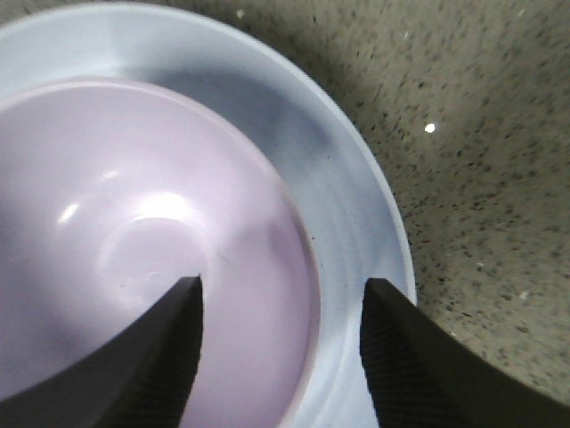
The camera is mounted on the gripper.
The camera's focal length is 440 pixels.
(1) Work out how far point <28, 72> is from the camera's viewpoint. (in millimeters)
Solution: 184
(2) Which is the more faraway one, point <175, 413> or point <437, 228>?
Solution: point <437, 228>
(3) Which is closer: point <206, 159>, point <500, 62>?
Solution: point <206, 159>
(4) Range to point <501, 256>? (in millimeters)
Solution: 179
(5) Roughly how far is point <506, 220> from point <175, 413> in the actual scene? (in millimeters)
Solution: 146
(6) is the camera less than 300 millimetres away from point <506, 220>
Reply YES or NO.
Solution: YES
